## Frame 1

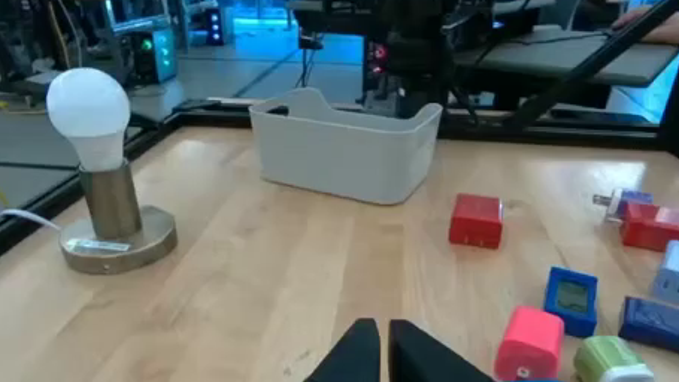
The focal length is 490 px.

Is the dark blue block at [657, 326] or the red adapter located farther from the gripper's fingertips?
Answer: The dark blue block.
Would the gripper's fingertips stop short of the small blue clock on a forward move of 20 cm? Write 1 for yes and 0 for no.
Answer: 1
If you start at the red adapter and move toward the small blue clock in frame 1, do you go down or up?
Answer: Up.
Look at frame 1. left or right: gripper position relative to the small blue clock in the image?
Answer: Left.
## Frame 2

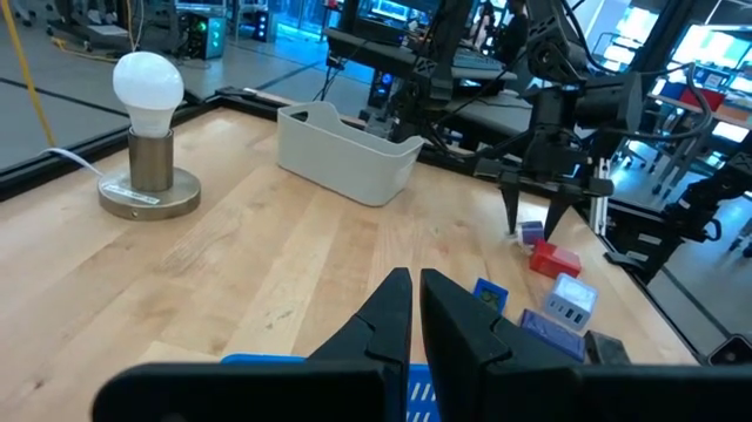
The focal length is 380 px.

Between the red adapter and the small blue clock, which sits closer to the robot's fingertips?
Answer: The small blue clock.
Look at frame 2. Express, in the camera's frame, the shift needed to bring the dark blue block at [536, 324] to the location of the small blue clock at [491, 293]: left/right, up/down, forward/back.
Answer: Left: 3.5 cm, then up: 2.4 cm, then forward: 3.1 cm.
